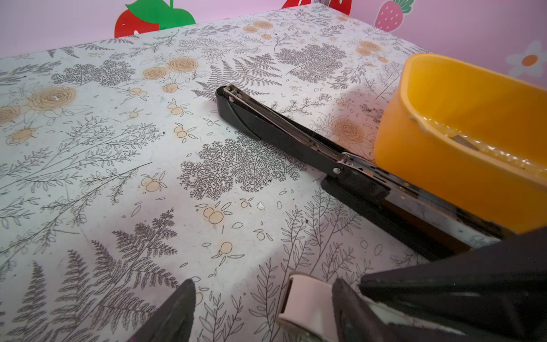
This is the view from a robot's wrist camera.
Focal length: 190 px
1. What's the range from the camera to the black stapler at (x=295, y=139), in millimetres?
Close to 171 mm.
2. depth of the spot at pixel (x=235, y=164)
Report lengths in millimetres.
It's roughly 182 mm from the lens.
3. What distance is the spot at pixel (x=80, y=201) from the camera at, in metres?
0.146 m.
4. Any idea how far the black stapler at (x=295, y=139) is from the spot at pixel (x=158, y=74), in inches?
Straight line: 8.2 in.
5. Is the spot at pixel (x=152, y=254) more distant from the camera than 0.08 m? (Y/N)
Y.
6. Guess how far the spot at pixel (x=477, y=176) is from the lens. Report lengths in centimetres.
Estimated at 12.9 cm.
